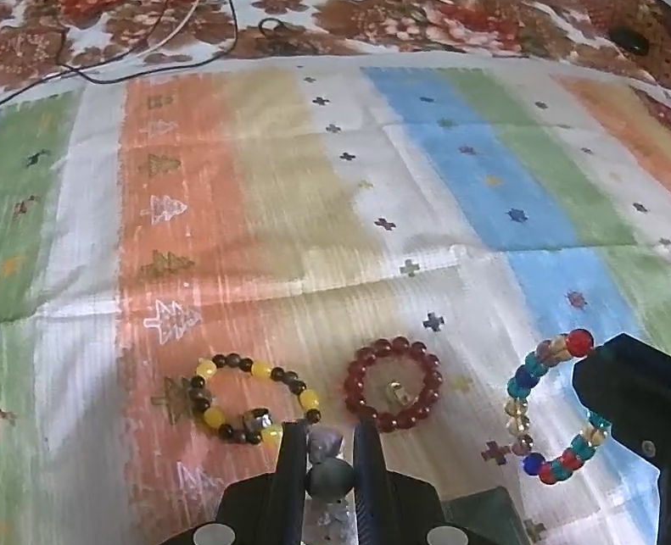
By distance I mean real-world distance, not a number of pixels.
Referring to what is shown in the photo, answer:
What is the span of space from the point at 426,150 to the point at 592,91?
434 mm

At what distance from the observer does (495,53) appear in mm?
811

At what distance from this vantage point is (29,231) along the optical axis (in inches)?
16.50

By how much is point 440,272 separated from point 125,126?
1.254ft

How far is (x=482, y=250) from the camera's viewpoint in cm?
45.2

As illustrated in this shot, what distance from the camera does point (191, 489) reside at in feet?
0.925

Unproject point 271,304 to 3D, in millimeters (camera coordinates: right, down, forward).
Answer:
(-48, 24, 390)

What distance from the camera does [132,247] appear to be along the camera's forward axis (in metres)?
0.420

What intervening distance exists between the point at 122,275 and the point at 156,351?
84 millimetres

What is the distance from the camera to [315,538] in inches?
4.64

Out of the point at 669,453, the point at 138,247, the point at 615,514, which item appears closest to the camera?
the point at 669,453

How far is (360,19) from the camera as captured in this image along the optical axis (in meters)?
0.808

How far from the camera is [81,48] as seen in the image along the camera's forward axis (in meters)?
0.684

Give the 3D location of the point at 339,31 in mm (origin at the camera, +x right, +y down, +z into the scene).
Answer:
(8, -388, 776)

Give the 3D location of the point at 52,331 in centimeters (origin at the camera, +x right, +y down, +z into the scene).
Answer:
(-21.0, 4.1, 34.4)

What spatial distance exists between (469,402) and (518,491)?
0.241 ft

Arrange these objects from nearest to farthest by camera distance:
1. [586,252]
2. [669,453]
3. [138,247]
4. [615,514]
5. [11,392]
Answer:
1. [669,453]
2. [615,514]
3. [11,392]
4. [138,247]
5. [586,252]

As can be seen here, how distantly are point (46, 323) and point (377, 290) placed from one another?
0.258 metres

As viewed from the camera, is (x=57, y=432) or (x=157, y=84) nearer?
(x=57, y=432)

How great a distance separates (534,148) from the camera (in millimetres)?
602

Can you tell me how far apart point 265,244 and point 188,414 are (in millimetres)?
168

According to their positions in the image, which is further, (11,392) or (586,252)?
(586,252)

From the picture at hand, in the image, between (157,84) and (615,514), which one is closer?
(615,514)
